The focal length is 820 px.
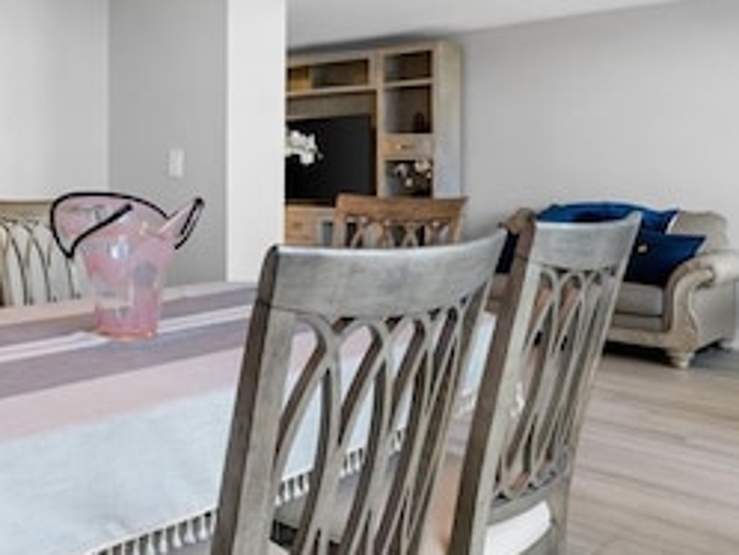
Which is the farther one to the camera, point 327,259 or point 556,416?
point 556,416

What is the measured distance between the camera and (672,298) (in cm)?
528

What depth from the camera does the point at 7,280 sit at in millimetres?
2265

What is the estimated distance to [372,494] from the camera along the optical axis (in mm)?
1074

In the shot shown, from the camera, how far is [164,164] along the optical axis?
11.1ft

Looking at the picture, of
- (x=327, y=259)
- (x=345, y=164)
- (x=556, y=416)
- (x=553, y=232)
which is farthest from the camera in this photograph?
(x=345, y=164)

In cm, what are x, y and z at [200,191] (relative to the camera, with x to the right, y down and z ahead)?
(-69, -35, 330)

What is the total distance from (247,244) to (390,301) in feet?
8.16

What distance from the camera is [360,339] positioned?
5.69 feet

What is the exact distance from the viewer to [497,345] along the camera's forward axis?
135 cm

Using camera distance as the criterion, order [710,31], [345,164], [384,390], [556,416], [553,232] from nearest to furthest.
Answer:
[384,390] → [553,232] → [556,416] → [710,31] → [345,164]

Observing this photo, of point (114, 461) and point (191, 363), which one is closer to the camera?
point (114, 461)

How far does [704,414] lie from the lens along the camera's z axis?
4.42 m

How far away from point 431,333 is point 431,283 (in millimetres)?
88

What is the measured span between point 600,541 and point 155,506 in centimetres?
191

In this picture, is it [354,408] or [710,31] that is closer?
[354,408]

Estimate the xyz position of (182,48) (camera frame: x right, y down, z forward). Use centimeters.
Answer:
(-77, -95, 327)

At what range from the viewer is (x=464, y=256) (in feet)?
3.36

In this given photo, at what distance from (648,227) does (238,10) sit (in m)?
3.54

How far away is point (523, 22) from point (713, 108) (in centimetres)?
140

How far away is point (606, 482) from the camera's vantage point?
11.1ft

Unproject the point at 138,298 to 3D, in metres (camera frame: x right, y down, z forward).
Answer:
(-0.50, 0.05, 1.75)

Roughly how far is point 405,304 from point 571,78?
5.82 m
